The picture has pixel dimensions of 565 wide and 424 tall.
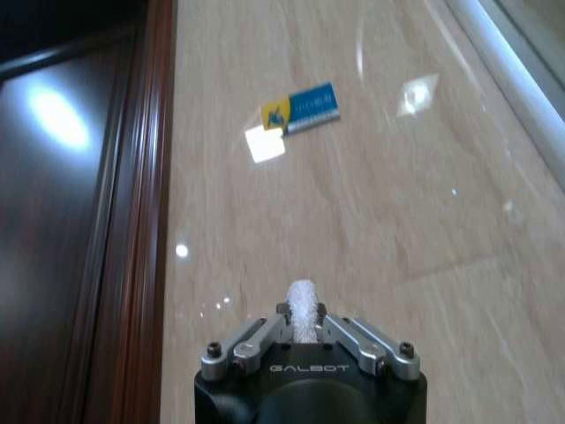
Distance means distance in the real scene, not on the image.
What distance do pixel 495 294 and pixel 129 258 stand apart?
0.449 m

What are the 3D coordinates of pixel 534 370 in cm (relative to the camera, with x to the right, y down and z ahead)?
(24.1, 11.2, 27.5)

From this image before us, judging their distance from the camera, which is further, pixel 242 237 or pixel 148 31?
pixel 148 31

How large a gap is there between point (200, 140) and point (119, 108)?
1.205 feet

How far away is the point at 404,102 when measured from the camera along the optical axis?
1.418 ft

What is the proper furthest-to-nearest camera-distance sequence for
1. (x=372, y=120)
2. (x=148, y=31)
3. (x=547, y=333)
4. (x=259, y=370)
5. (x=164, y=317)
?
(x=148, y=31) > (x=372, y=120) > (x=164, y=317) > (x=547, y=333) > (x=259, y=370)

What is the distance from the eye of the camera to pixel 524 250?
1.049 feet

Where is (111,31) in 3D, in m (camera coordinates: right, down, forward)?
(-0.528, -0.421, 0.860)

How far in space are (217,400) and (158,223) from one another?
0.321 metres

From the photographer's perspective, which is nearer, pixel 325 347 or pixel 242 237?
pixel 325 347

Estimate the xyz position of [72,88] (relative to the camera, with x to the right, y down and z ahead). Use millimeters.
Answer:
(-582, -261, 773)

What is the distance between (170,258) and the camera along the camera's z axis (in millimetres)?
395

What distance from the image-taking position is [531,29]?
403 mm

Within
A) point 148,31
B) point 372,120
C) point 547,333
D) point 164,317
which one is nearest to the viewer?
point 547,333

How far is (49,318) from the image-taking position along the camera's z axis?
19.91 inches

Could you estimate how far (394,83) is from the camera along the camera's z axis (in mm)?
452

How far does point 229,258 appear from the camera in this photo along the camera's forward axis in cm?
38.0

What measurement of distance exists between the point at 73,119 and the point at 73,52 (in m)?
0.243

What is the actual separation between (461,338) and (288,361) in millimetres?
245

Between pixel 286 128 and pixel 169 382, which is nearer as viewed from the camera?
pixel 169 382

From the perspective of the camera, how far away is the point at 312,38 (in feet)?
1.731

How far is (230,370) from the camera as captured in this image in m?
0.133

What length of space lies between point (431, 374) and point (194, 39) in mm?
601
